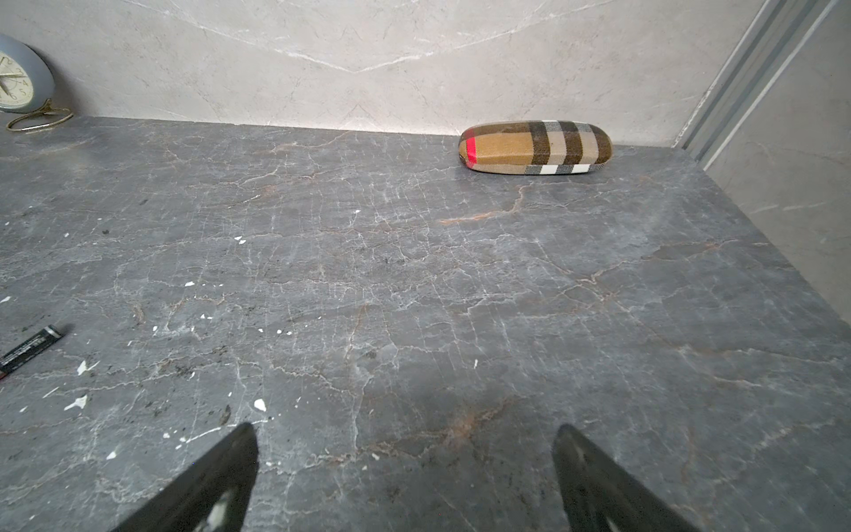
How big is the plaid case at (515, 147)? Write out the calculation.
Physical span ≈ 16.2 cm
Edges: (458, 147), (612, 147)
Span in the image = 612 − 458 = 154 px
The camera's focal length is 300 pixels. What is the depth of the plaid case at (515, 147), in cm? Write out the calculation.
Distance from the camera = focal length × physical span / span in the image = 300 × 16.2 / 154 = 31.6 cm
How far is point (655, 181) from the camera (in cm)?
32.5
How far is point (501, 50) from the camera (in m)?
0.357
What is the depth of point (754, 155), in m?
0.335
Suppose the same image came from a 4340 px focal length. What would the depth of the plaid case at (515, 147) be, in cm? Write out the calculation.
Distance from the camera = focal length × physical span / span in the image = 4340 × 16.2 / 154 = 456.5 cm
